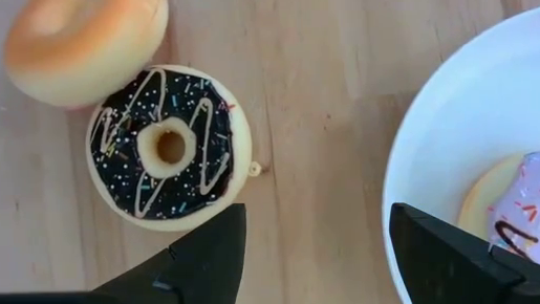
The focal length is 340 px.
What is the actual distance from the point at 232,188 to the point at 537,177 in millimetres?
135

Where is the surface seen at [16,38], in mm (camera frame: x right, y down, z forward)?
(-117, -52, 166)

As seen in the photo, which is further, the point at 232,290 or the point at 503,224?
the point at 503,224

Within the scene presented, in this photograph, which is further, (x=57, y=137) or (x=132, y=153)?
(x=57, y=137)

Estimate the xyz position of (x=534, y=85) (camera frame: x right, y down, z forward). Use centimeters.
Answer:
(13.5, -3.4, 16.5)

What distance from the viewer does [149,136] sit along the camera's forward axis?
172mm

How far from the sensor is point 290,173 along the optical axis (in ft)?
0.612

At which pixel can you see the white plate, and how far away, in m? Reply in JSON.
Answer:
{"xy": [483, 113], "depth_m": 0.167}

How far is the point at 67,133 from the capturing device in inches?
8.13

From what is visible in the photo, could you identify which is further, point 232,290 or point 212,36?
point 212,36

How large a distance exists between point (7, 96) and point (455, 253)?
0.819 feet

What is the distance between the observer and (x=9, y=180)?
0.692ft

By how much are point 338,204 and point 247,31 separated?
0.109 meters

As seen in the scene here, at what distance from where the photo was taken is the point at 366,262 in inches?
7.03

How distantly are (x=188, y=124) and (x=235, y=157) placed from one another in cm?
2.7

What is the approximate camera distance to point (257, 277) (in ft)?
0.612

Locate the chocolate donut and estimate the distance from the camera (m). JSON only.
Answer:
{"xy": [169, 147], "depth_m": 0.179}

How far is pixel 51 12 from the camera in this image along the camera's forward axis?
16.9 cm

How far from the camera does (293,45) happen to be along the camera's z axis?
0.190 metres
